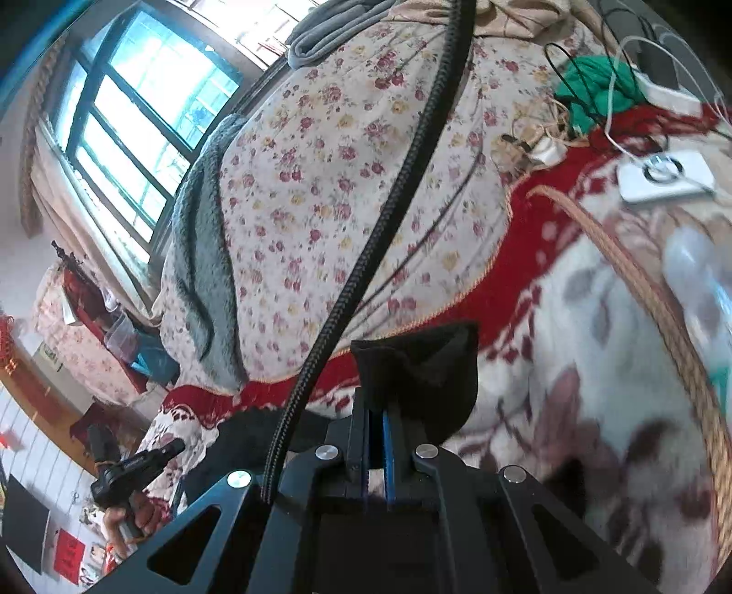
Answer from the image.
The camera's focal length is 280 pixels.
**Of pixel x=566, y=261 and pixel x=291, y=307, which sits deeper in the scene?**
pixel x=291, y=307

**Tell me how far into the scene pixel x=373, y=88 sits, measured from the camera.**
34.2cm, roughly.

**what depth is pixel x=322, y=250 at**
I'd say 51.4cm.

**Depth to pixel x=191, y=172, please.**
Approximately 53.3cm.

